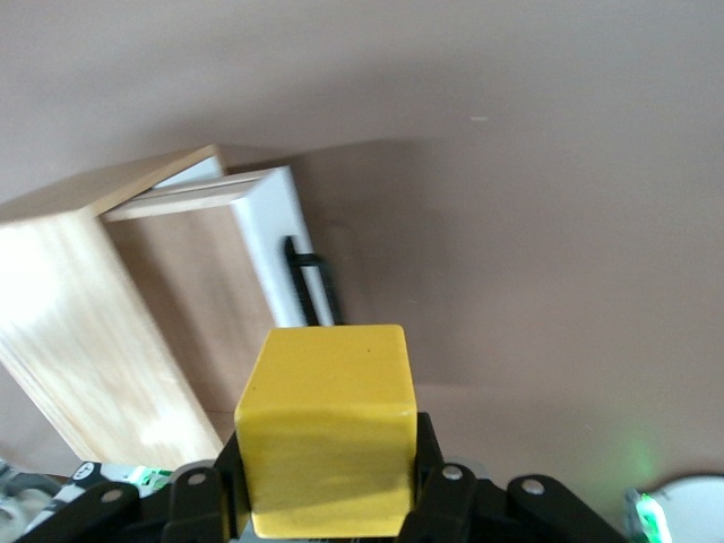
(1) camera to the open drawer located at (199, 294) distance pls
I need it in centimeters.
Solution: 39.3 cm.
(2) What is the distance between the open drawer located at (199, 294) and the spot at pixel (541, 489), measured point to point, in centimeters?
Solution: 34.8 cm.
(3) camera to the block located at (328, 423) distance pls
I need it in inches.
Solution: 4.9 in.
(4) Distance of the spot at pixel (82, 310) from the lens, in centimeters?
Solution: 39.3 cm.
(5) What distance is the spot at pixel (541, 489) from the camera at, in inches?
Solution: 4.1 in.
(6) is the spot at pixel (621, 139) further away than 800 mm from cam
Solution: No.
